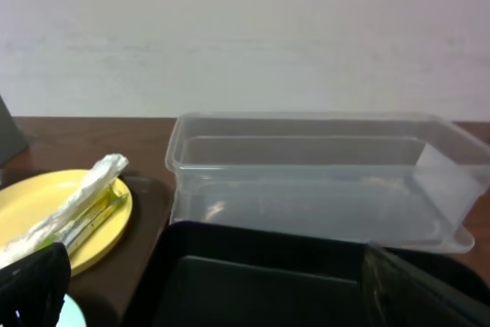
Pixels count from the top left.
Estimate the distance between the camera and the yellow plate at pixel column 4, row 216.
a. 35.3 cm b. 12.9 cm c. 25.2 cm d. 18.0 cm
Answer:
a. 35.3 cm
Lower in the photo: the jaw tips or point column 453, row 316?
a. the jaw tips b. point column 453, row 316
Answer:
b. point column 453, row 316
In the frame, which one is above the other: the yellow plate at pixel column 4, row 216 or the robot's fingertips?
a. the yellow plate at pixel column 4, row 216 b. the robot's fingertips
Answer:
a. the yellow plate at pixel column 4, row 216
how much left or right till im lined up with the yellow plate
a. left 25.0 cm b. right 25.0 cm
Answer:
a. left 25.0 cm
